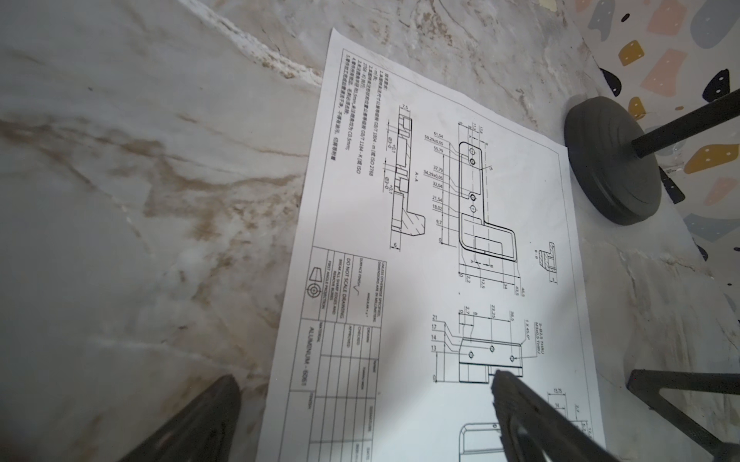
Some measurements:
In gripper coordinates, how is the drawing sheet at pixel (x=440, y=240) offset from the fingertips?
right: 4.6 cm, up: 2.1 cm, forward: 7.2 cm
